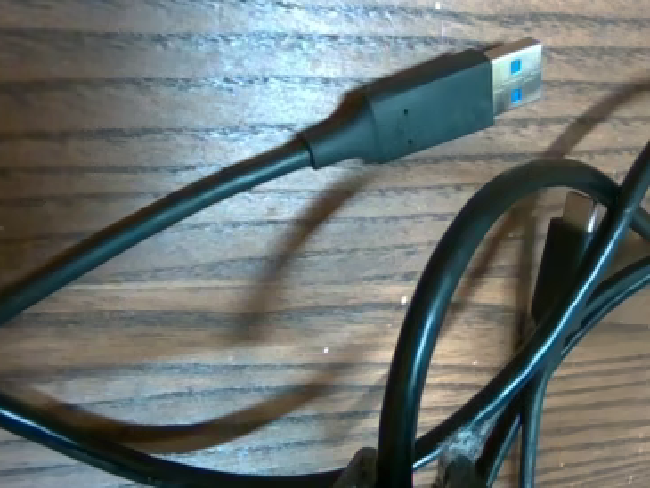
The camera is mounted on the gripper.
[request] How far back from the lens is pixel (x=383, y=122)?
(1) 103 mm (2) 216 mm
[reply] (1) 103 mm
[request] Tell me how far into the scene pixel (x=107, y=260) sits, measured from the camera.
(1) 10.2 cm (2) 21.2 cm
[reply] (1) 10.2 cm
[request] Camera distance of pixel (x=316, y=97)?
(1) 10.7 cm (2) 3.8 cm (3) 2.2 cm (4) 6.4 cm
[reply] (1) 10.7 cm
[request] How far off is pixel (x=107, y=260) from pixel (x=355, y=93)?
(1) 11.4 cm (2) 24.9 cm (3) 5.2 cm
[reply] (3) 5.2 cm
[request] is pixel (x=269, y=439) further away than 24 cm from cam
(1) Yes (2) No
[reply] (2) No
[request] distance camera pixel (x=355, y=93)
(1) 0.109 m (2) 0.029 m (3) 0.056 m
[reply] (1) 0.109 m
